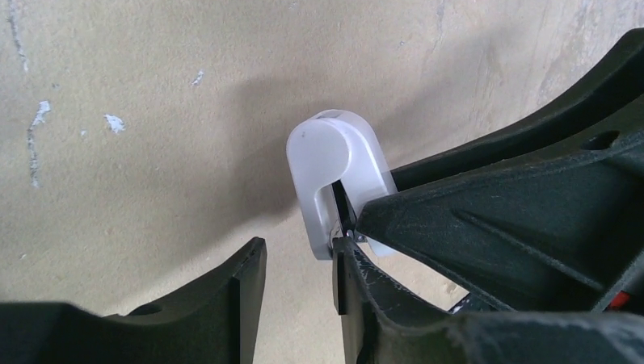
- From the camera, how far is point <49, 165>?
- 12.3 centimetres
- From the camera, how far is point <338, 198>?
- 14.4 centimetres
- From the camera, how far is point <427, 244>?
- 12.9 centimetres
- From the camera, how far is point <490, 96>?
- 25.9 centimetres
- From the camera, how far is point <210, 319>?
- 7.0 centimetres
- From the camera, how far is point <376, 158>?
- 13.0 centimetres
